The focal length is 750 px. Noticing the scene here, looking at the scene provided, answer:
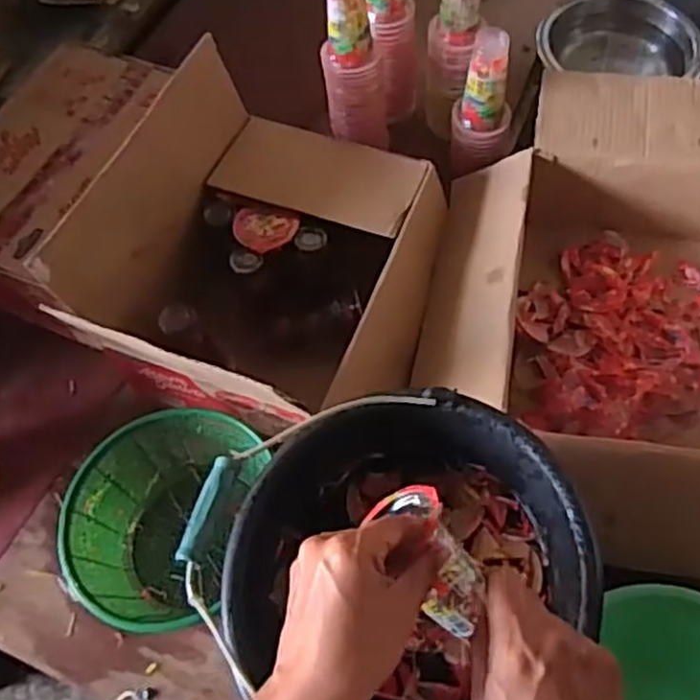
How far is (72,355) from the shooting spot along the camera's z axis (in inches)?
35.75

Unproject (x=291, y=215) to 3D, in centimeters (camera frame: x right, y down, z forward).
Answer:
(-6.5, -15.2, 83.7)

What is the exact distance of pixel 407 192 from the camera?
0.835 meters

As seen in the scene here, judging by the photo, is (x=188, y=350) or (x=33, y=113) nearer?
(x=188, y=350)

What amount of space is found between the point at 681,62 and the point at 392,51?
0.416 m

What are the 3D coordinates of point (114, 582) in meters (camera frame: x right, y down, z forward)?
(-0.227, 0.224, 0.754)

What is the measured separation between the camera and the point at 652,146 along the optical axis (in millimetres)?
827

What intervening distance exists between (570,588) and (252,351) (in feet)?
1.544

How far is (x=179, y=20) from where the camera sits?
120.5 centimetres

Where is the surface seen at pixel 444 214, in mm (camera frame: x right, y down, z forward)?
(115, -165, 893)

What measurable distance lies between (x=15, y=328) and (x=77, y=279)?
243 mm

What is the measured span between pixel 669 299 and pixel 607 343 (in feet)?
0.344

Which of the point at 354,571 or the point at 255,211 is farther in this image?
the point at 255,211

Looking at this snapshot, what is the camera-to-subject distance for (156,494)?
0.815 meters

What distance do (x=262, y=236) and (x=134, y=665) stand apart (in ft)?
1.457

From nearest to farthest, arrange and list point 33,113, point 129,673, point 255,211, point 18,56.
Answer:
point 129,673 < point 255,211 < point 33,113 < point 18,56

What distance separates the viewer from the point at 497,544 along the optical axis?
0.629m

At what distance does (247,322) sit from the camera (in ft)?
2.881

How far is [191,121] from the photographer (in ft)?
2.646

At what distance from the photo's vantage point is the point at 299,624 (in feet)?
1.345

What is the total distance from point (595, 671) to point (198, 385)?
483 millimetres

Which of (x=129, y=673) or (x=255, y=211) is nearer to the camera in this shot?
(x=129, y=673)

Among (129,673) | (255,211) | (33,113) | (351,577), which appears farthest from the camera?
(33,113)
